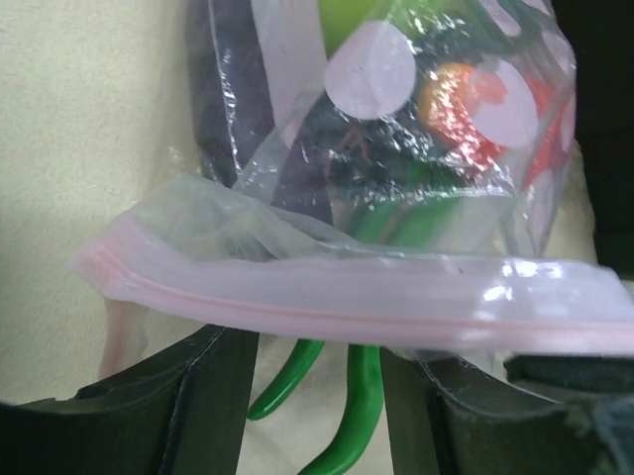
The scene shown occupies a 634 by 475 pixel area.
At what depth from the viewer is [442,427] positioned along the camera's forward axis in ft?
0.19

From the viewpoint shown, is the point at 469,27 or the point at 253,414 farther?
the point at 253,414

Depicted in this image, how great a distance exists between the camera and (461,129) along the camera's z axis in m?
0.12

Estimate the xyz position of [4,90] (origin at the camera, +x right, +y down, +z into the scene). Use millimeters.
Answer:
(-117, -55, 165)

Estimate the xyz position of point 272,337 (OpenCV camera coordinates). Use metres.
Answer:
(-0.022, 0.050, 0.213)

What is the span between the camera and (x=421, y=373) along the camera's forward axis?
0.08m

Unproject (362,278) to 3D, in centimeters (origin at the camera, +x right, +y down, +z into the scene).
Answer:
(0.9, 0.8, 8.8)

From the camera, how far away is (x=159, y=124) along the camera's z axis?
0.624ft

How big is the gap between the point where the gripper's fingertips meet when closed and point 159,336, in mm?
78

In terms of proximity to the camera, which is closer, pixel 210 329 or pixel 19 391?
pixel 210 329

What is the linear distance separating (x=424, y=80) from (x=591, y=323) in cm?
7.7

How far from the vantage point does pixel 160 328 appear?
184 mm

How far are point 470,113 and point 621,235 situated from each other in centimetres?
27.9

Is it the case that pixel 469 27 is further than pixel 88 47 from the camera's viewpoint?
No

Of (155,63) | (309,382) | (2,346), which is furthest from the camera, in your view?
(309,382)

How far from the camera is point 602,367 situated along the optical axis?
3.44 inches

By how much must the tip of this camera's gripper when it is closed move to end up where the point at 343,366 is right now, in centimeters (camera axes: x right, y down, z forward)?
(1.4, 4.5, 8.2)

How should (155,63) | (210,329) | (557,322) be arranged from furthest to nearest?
1. (155,63)
2. (210,329)
3. (557,322)

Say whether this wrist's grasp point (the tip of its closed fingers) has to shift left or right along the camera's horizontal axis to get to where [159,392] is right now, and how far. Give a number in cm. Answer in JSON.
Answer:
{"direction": "left", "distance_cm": 2.7}

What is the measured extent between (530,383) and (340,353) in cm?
13.8

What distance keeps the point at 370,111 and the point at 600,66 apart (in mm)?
275

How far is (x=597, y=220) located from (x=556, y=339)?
0.32 meters

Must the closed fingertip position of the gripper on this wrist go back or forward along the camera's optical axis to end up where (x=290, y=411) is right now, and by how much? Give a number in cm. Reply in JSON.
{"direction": "forward", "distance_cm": 6.7}

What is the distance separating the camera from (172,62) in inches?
7.60

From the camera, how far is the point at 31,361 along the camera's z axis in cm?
16.7

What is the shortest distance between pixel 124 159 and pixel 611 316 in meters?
0.18

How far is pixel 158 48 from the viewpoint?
0.19 meters
